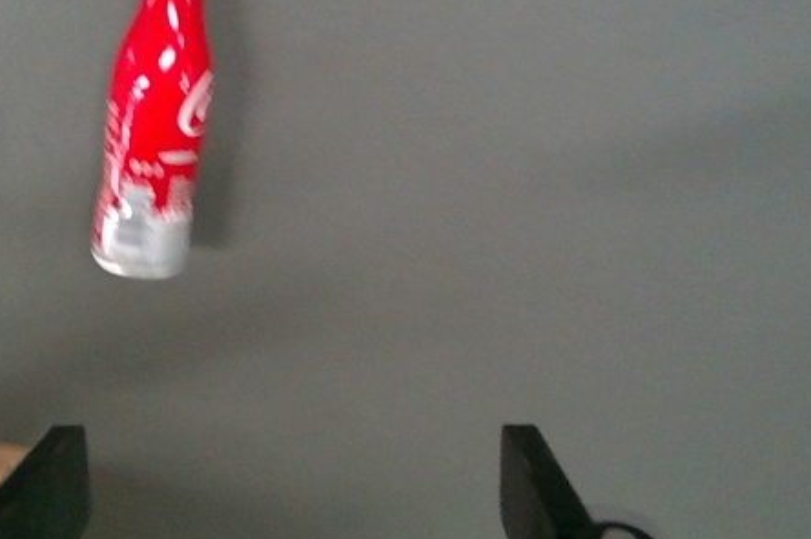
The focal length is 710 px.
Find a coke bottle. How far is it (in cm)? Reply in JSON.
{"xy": [163, 73], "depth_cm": 34.8}
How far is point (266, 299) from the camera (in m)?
0.446
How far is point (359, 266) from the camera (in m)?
0.443
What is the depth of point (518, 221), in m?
0.441
